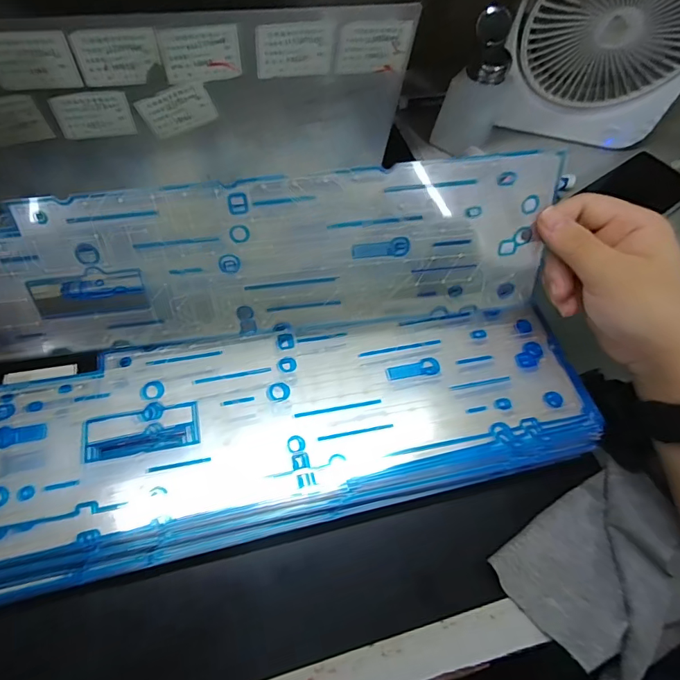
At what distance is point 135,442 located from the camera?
278mm

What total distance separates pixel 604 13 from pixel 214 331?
1.581 ft

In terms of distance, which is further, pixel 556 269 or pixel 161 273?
pixel 556 269

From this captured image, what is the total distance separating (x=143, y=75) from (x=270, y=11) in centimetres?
10.9

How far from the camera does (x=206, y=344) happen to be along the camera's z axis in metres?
0.318

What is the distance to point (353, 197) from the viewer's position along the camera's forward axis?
26.9 cm

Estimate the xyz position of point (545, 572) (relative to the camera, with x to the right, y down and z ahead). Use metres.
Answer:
(0.139, 0.159, 0.312)

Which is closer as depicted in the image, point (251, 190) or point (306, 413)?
point (251, 190)

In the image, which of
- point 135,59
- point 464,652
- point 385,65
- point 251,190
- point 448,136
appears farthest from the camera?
point 448,136

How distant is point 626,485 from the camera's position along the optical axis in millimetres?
339

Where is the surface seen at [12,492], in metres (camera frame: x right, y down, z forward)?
(-0.205, 0.095, 0.252)

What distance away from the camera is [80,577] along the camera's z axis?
251mm

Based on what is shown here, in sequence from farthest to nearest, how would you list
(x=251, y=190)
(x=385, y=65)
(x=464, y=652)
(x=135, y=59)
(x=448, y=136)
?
(x=448, y=136) > (x=385, y=65) > (x=135, y=59) > (x=464, y=652) > (x=251, y=190)

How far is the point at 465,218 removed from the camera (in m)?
0.290

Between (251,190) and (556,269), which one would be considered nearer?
(251,190)

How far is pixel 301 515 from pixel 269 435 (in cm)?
5.5

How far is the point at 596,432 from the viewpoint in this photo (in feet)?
1.064

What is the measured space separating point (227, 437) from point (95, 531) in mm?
95

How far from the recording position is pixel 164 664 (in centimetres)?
26.2

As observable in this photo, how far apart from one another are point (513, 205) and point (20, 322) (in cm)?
34.0

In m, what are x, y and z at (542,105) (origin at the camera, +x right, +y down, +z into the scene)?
(0.233, -0.274, 0.528)

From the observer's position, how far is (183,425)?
0.942 ft

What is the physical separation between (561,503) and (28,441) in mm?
372
